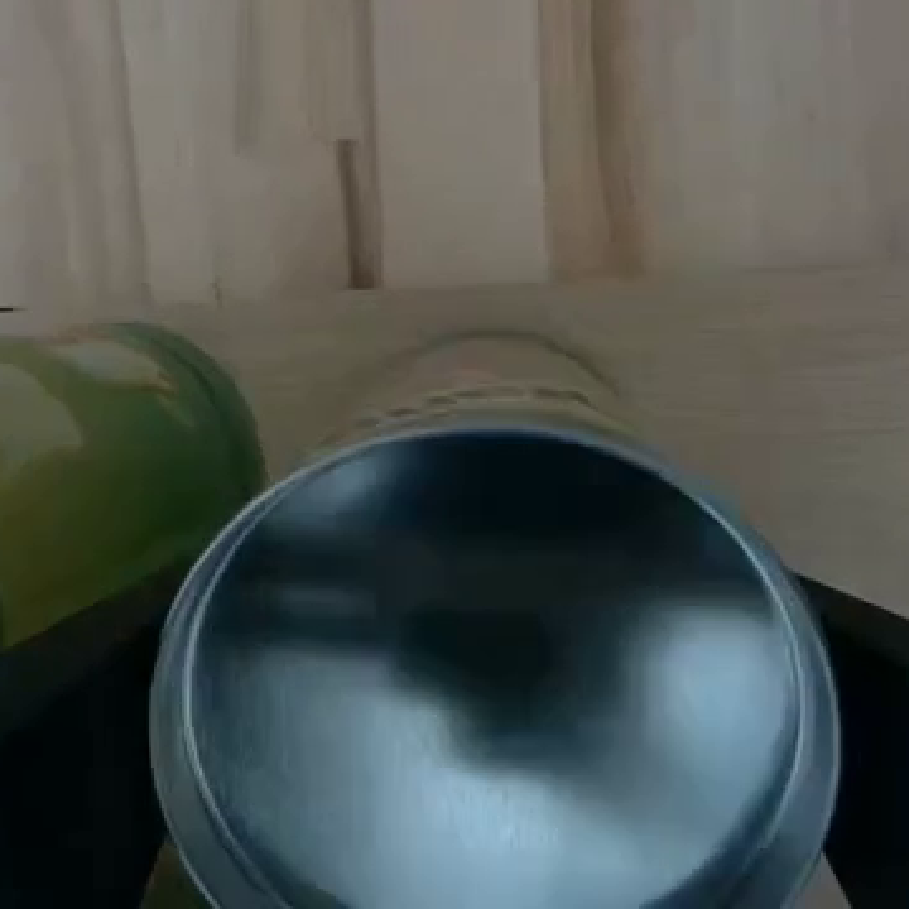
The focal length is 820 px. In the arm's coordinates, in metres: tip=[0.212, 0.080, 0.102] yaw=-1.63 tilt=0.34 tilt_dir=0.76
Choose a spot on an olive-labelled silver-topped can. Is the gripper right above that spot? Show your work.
Olive-labelled silver-topped can: at (498, 703)
Where the gripper would land: (497, 605)
Gap right in the image ≈ 0.005 m
Gap up in the image ≈ -0.001 m
Image right, in the arm's axes = (cos(yaw), sin(yaw)) = (cos(-1.63), sin(-1.63)) = (-0.059, -0.998)
Image up, in the arm's axes = (-sin(yaw), cos(yaw)) = (0.998, -0.059)
Move = gap right × image right + gap up × image up = 0.005 × (-0.059, -0.998) + (-0.001) × (0.998, -0.059) = (-0.001, -0.005) m
Target = tip + move = (0.212, 0.080) + (-0.001, -0.005) = (0.211, 0.075) m
Distance to move = √((-0.001)² + (-0.005)²) = 0.005 m
Lined up (within 0.02 m)? 0.005 < 0.02, so yes
